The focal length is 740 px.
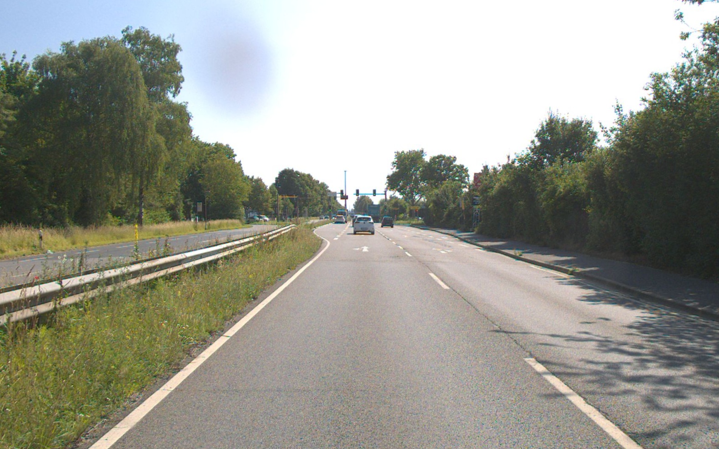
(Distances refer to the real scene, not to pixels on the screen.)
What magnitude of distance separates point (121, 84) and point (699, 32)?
46303 mm

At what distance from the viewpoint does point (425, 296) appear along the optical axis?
47.7 feet

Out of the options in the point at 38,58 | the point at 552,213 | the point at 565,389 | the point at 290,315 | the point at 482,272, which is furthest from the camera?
the point at 38,58

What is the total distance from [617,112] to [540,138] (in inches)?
690

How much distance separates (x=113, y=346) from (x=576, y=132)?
35766mm

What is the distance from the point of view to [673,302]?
14.3 m

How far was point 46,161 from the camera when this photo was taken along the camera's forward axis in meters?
55.1

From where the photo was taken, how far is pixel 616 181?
74.8 ft

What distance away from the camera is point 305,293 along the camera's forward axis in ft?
48.7

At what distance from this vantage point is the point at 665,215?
19.8 metres

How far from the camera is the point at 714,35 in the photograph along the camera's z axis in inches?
602

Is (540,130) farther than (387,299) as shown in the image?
Yes

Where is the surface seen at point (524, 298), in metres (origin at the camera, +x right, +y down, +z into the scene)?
(3.25, 1.40, 14.52)

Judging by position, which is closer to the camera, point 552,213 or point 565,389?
point 565,389

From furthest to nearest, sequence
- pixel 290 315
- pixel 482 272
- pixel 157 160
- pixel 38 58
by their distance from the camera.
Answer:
pixel 157 160
pixel 38 58
pixel 482 272
pixel 290 315

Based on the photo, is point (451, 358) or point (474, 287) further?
point (474, 287)

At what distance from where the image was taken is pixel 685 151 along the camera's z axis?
18.7 meters

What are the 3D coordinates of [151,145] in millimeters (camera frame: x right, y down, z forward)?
(-16237, -5909, 57766)

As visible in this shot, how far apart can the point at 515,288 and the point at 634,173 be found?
7605 millimetres

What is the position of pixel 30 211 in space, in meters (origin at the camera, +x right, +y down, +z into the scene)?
(-28.21, -1.06, 63.76)

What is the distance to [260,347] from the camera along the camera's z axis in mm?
8667

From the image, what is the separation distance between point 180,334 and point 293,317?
3.51 meters

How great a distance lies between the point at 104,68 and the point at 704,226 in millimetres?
46254
